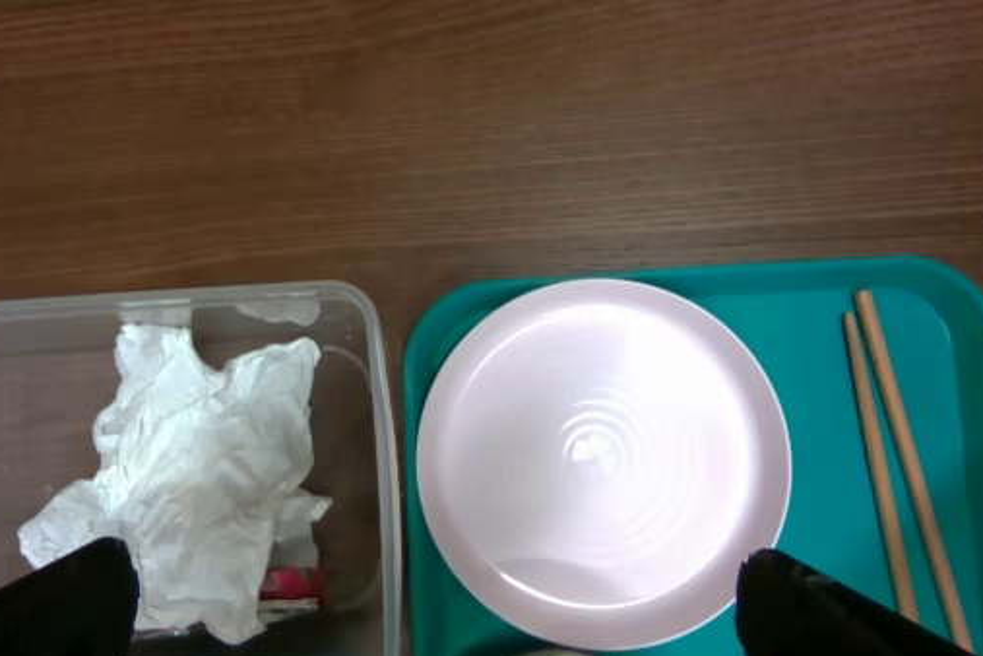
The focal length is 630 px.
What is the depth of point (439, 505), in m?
0.334
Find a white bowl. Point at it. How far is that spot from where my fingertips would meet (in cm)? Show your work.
Where the fingertips would meet: pixel (433, 574), depth ≈ 9.5 cm
White bowl: pixel (603, 453), depth ≈ 33.8 cm
Ahead = object depth - fingertip depth = 33.8 - 9.5 = 24.3 cm
Right of the fingertips ≈ 8.9 cm
Down from the fingertips ≈ 2.1 cm
Distance = sqrt(ahead^2 + right^2 + down^2) = sqrt(24.3^2 + 8.9^2 + 2.1^2) = 26.0 cm
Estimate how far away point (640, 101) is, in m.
0.356
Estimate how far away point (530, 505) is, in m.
0.339
